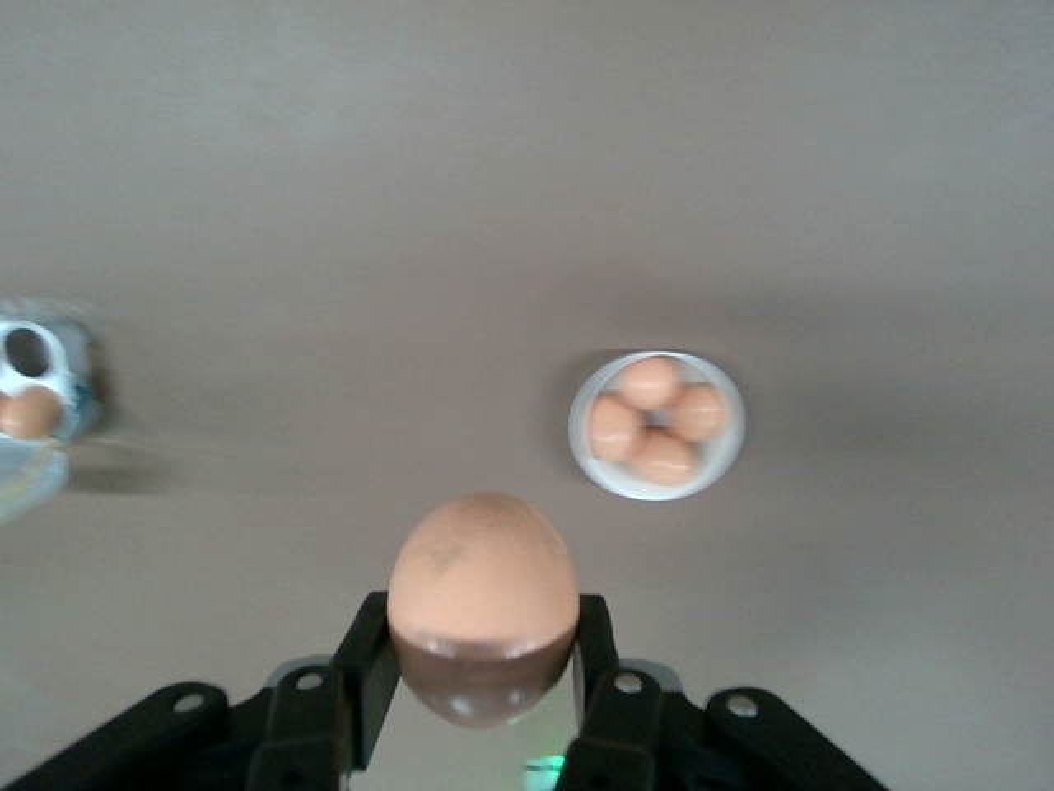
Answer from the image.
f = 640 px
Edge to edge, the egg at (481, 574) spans 4.3 centimeters.
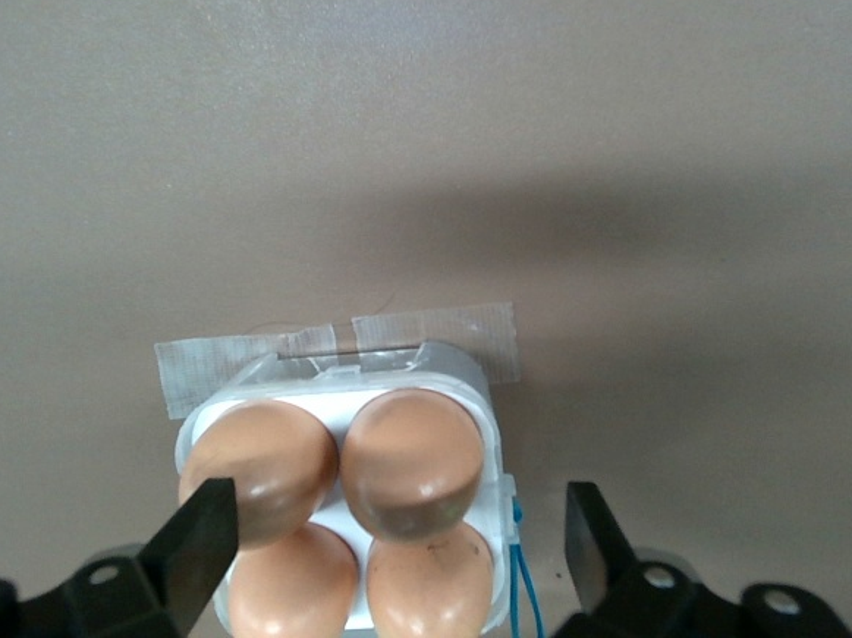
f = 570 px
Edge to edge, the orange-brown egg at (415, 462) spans 4.1 centimeters.
